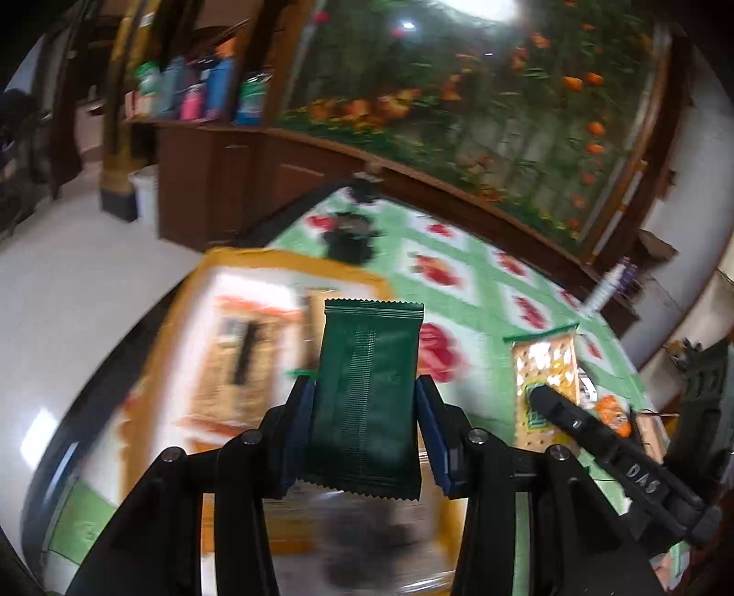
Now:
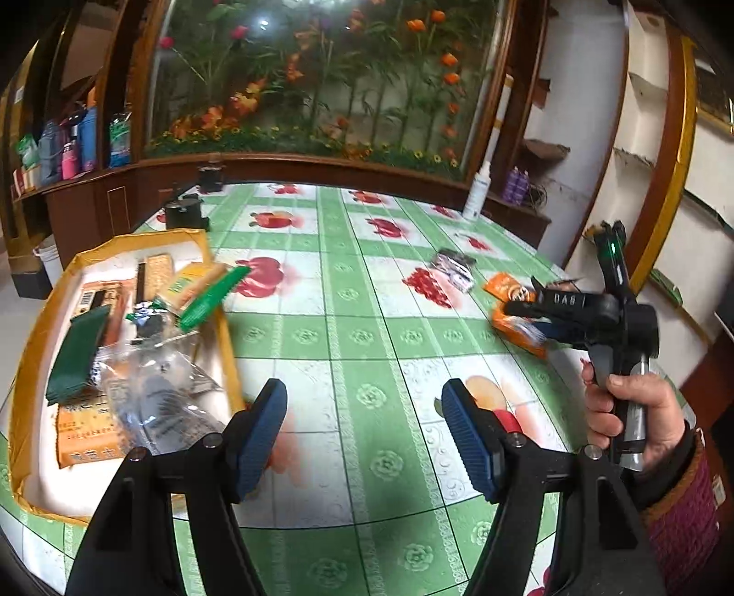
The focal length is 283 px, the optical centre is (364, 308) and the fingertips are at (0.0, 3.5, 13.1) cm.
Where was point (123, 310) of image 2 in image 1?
[278, 351]
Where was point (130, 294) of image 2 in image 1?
[287, 333]
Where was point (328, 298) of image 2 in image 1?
[495, 398]
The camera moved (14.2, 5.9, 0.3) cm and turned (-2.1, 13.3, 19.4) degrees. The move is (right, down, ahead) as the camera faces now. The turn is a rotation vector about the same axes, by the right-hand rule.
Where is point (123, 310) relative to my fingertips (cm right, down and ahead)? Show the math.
In image 1: (278, 351)
Lens distortion: too large to triangulate
Depth ≈ 19.7 cm
Right of the camera ≈ -23.1 cm
Down from the camera ≈ 0.2 cm
Offset = (right, down, depth) - fingertips = (-23.1, 0.2, 19.7) - (0.0, 3.5, 13.1) = (-23.1, -3.3, 6.6) cm
Between the fingers? no
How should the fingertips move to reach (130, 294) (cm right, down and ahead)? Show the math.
In image 1: (287, 333)
Lens distortion: too large to triangulate
Depth ≈ 20.9 cm
Right of the camera ≈ -23.3 cm
Down from the camera ≈ -1.3 cm
Offset = (right, down, depth) - fingertips = (-23.3, -1.3, 20.9) - (0.0, 3.5, 13.1) = (-23.3, -4.8, 7.8) cm
Between the fingers? no
